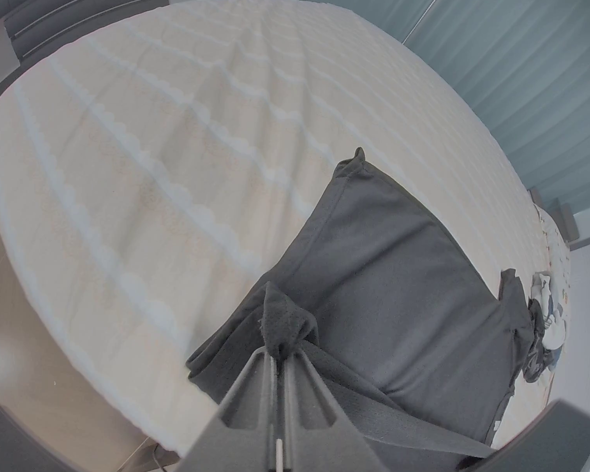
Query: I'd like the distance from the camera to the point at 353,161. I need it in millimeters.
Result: 220 millimeters
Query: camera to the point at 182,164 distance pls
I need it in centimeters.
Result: 15.9 centimeters
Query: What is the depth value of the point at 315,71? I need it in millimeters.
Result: 281 millimeters
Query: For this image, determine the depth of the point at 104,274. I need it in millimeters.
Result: 111 millimeters
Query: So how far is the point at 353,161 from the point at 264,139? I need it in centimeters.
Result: 10.0 centimeters
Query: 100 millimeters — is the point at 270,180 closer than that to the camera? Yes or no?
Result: no
